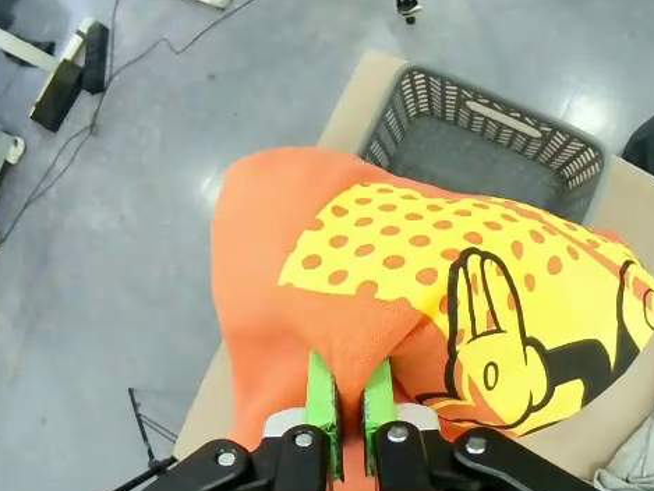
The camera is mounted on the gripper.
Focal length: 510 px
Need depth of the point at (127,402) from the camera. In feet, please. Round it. ~5 feet
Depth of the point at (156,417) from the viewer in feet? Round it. ~5 feet
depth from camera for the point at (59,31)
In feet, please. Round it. ~6 feet
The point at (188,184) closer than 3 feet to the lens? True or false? False
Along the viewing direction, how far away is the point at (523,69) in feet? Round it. ~5 feet
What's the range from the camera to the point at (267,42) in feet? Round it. ~5 feet
